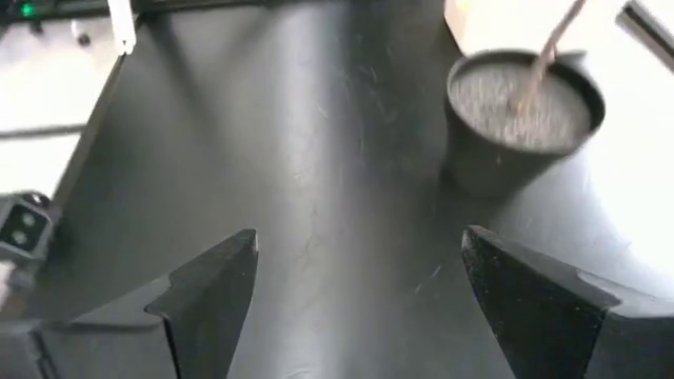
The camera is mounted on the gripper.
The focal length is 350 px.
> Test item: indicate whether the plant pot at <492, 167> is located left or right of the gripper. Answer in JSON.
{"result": "right"}
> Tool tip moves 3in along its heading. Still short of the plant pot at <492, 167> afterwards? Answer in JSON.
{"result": true}
